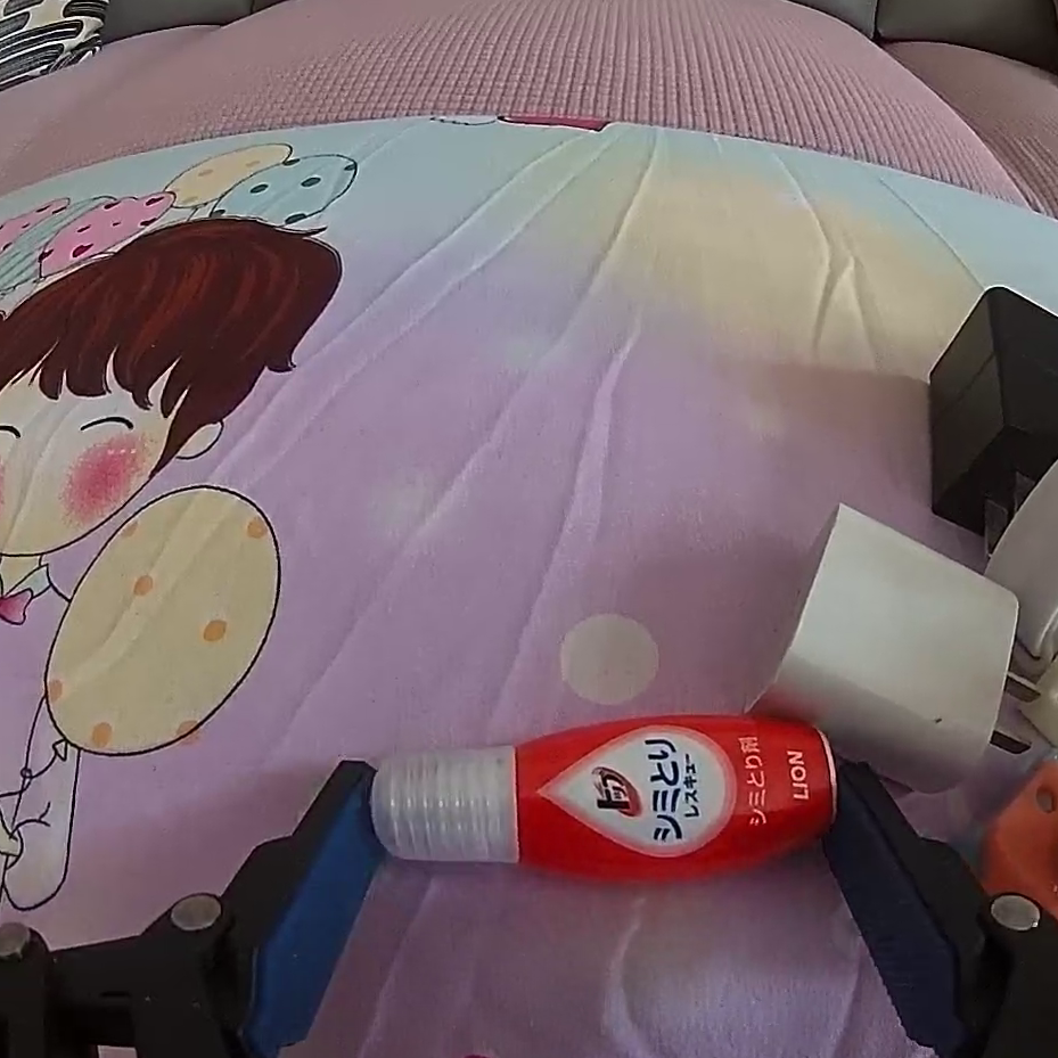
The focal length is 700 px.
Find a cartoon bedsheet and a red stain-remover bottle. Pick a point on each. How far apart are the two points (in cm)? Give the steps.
Cartoon bedsheet: at (213, 472), depth ≈ 14.8 cm
Red stain-remover bottle: at (656, 795), depth ≈ 10.1 cm
Offset across the image ≈ 11.7 cm
Depth offset = 14.8 − 10.1 = 4.7 cm
Straight-line distance = √(offset across the image² + depth offset²) = √(11.7² + 4.7²) = 12.6 cm
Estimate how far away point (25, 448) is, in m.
0.15
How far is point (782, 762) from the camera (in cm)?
10.5
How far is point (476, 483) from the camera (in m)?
0.15
